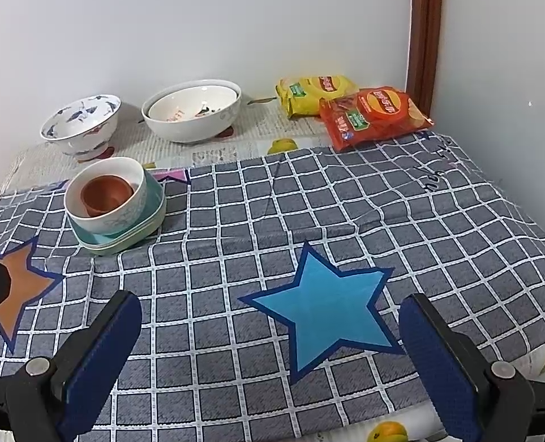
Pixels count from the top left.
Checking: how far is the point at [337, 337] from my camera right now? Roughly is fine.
about 29 centimeters

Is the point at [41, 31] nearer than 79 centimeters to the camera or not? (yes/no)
yes

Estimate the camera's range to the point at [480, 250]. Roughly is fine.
about 34 centimeters

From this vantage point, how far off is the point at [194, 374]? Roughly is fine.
about 27 centimeters

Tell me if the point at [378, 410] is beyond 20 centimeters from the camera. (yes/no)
yes

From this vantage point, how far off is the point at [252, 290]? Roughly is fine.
about 34 centimeters

